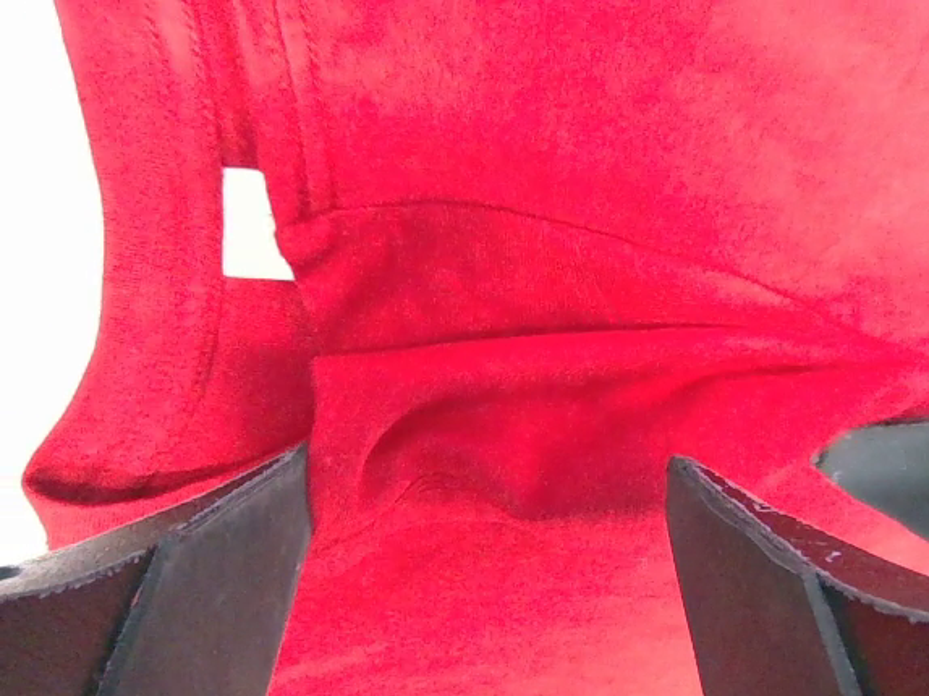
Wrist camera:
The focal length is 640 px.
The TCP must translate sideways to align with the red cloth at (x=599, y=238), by 29 millimetres to the right.
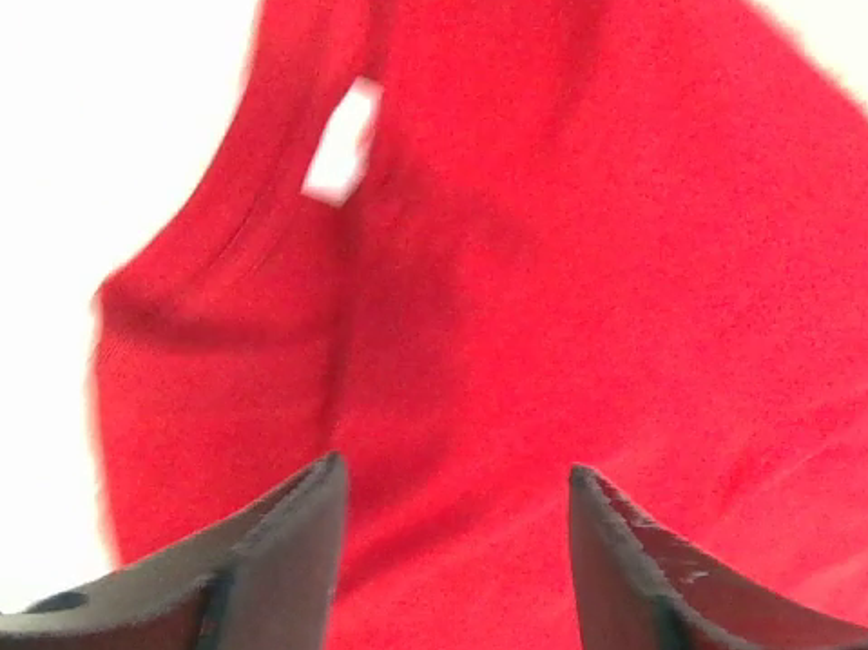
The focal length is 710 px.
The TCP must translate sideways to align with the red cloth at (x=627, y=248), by 55 millimetres to the right.
